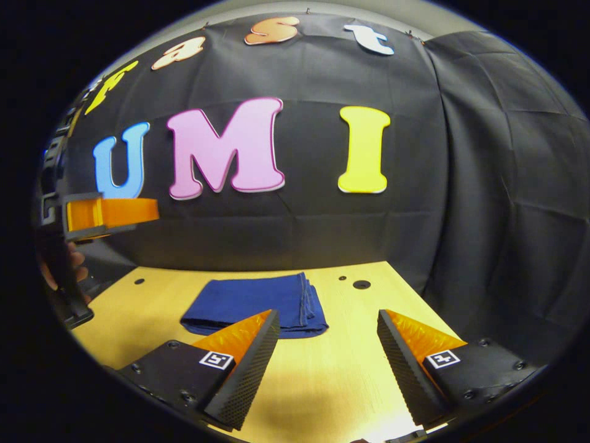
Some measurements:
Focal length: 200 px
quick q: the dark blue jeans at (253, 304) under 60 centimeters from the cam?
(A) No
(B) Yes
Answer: B
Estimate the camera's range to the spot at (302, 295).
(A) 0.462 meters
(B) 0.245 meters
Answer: A
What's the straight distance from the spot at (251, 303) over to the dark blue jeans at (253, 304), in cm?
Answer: 1.1 centimeters
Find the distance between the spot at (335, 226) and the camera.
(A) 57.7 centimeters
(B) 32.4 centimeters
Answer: A
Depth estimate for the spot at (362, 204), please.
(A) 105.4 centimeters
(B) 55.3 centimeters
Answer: B
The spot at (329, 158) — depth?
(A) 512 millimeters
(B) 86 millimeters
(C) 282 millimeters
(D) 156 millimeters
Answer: A
